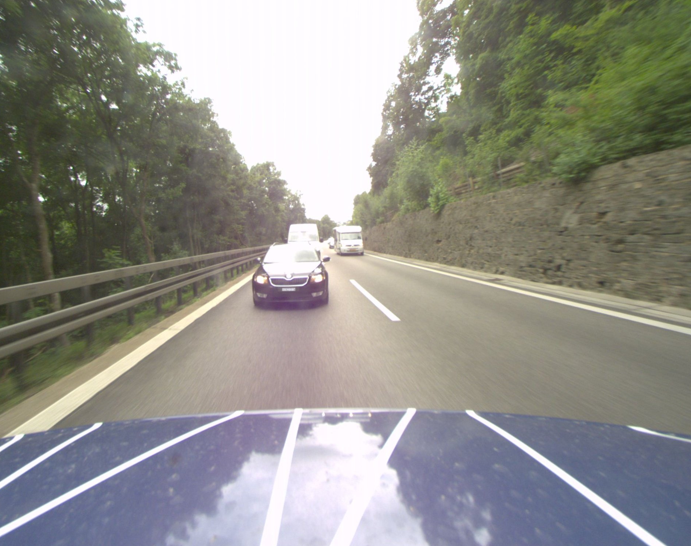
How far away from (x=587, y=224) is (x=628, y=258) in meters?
1.53

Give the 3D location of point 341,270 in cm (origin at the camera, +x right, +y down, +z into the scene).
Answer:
(-33, -15, 1680)

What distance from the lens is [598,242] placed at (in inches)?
344

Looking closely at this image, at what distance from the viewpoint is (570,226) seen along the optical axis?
31.7 feet

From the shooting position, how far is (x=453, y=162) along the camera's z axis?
29711 millimetres

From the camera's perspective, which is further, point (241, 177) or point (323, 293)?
point (241, 177)

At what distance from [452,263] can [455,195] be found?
4.85 metres

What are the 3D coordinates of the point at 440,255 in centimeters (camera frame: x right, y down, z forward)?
(454, -92, 1747)

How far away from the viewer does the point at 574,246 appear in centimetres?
943

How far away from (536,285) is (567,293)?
3.73ft

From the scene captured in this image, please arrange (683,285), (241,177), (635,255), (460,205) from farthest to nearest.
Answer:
1. (241,177)
2. (460,205)
3. (635,255)
4. (683,285)

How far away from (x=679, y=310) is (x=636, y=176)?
10.1 feet

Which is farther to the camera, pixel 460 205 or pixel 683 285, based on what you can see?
pixel 460 205

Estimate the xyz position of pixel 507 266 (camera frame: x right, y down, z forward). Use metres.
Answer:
(5.22, -0.29, 11.97)

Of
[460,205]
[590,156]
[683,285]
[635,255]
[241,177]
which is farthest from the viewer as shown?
[241,177]

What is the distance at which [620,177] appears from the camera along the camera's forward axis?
8.48 metres

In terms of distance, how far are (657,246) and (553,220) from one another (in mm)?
2969

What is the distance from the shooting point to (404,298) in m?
9.29

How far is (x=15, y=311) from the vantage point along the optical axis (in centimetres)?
356

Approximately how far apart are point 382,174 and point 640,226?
46.1m

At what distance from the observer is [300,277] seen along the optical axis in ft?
23.6

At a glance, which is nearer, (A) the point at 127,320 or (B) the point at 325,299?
(A) the point at 127,320

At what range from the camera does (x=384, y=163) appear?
5415 cm
